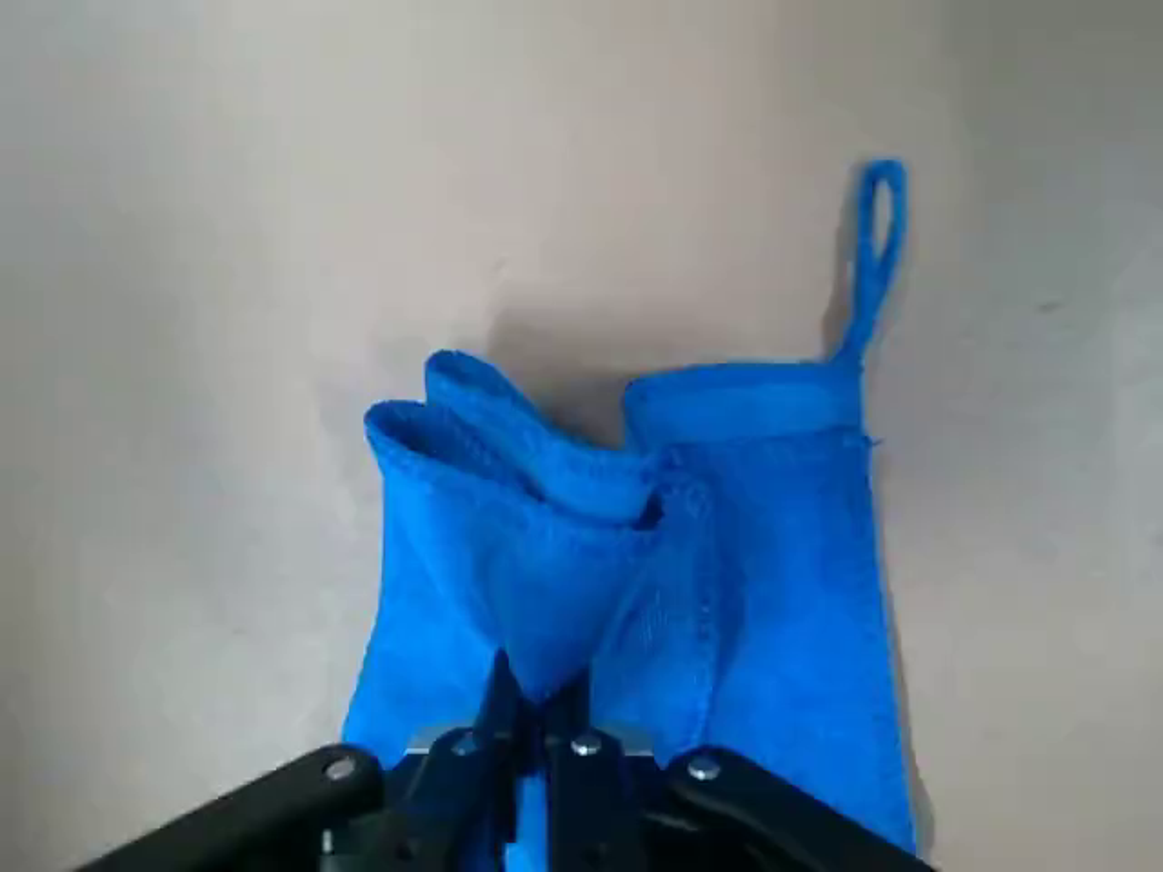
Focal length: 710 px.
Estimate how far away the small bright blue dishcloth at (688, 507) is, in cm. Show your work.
True size ≈ 12.0 cm
Opposite edges: (384, 512), (871, 505)
Size in pixels = √((871 − 384)² + (512 − 505)²) = 487 px
Distance = focal length × true size / size in pixels = 710 × 12.0 / 487 = 17.5 cm
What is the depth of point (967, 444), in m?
0.170
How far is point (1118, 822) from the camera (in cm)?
18.1
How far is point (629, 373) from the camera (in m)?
0.177
